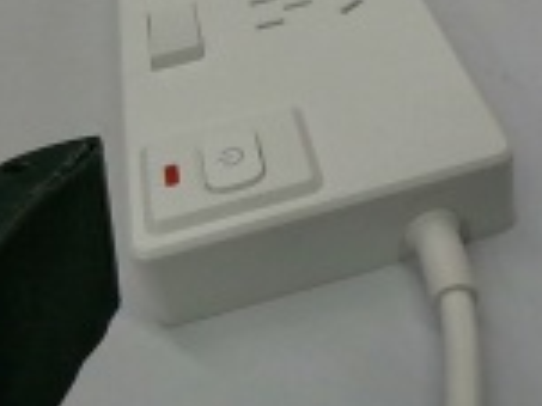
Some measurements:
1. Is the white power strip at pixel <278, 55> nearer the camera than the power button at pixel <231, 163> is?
no
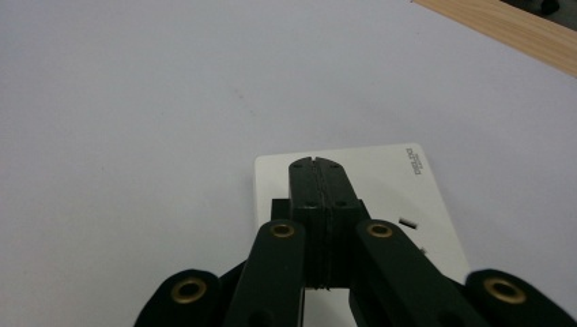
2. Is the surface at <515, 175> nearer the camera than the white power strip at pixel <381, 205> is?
no
